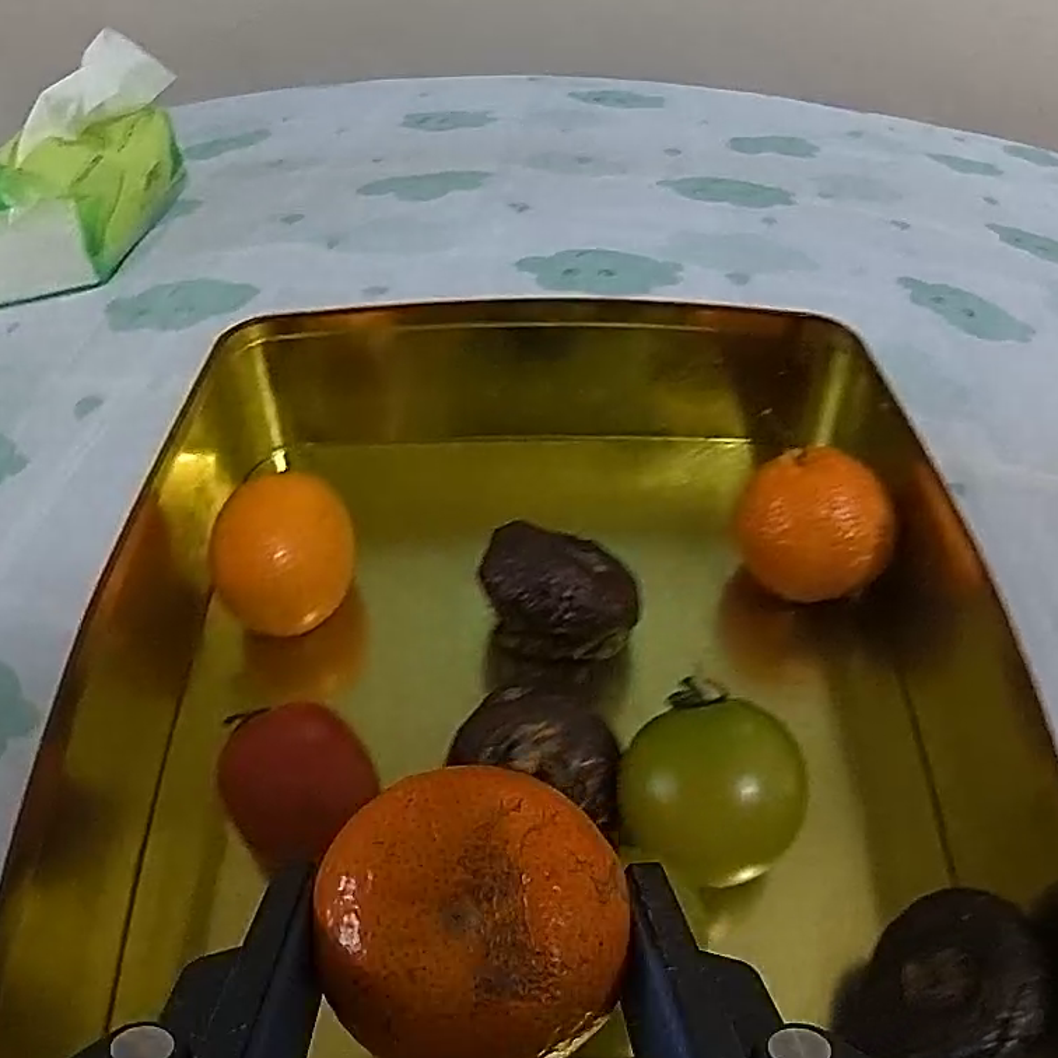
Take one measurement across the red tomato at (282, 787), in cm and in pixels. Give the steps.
True span ≈ 2.9 cm
Opposite edges: (232, 821), (357, 738)
Span in pixels = √((357 − 232)² + (821 − 738)²) = 150 px
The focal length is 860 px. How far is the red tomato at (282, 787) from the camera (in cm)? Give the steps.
Distance from the camera = focal length × true span ÷ span in pixels = 860 × 2.9 ÷ 150 = 16.6 cm
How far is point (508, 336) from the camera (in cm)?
22.0
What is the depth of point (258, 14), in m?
0.66
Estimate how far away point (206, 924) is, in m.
0.16
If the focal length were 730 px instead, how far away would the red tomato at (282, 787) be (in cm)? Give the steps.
Distance from the camera = focal length × true span ÷ span in pixels = 730 × 2.9 ÷ 150 = 14.1 cm
